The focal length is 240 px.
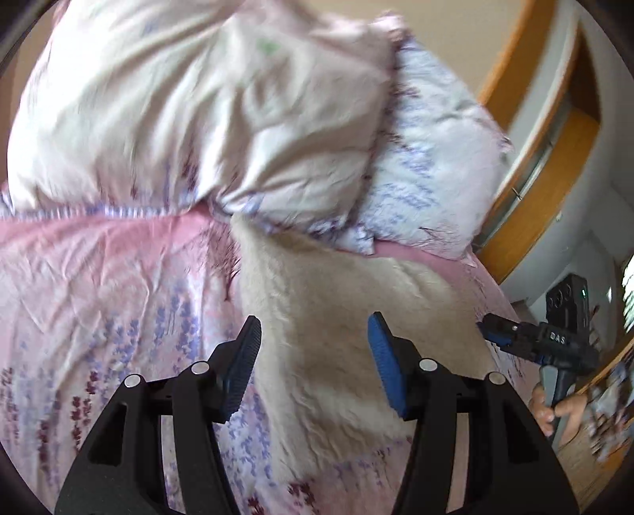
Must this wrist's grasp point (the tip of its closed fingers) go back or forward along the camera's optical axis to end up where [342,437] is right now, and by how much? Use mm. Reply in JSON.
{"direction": "forward", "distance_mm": 28}

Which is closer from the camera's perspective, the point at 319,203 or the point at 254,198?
the point at 254,198

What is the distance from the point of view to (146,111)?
0.168 meters

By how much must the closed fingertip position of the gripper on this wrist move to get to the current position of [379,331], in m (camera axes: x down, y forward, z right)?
(-0.002, -0.028, 0.028)

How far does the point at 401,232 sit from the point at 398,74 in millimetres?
297

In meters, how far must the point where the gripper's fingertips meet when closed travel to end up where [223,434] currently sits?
0.116

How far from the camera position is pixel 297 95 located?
0.751ft

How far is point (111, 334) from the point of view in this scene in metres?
0.145

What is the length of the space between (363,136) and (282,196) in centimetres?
14.8

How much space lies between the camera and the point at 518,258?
4.209ft

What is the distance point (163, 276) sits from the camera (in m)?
0.206

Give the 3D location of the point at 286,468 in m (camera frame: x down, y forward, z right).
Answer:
(0.149, 0.125, -0.021)

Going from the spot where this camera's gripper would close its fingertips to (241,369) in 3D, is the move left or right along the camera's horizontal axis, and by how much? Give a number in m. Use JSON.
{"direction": "left", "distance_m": 0.027}

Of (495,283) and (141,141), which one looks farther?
(495,283)

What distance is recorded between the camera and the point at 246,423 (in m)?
0.149

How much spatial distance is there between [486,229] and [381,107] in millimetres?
1679

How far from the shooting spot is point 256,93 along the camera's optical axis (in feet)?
0.680

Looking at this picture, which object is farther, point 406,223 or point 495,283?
point 495,283

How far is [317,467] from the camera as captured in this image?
13.2 centimetres

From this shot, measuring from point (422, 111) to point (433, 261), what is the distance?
1.034ft

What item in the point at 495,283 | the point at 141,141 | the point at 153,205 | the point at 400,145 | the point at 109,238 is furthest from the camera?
the point at 495,283

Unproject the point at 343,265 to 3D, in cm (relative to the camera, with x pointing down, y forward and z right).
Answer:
(1.0, 33.4, 3.8)

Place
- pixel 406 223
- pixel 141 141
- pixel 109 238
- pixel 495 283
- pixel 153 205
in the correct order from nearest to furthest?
pixel 141 141 → pixel 109 238 → pixel 153 205 → pixel 406 223 → pixel 495 283

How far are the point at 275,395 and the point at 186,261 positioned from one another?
0.161m

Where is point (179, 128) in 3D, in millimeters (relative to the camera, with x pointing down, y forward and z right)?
(-134, 197, -139)

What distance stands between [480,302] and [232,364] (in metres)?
0.571

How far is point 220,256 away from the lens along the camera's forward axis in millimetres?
256
